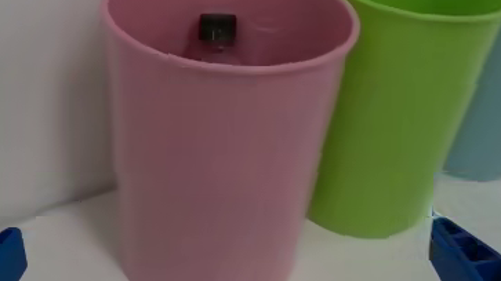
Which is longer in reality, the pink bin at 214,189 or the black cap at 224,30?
The pink bin.
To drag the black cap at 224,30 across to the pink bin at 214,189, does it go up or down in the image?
Down.
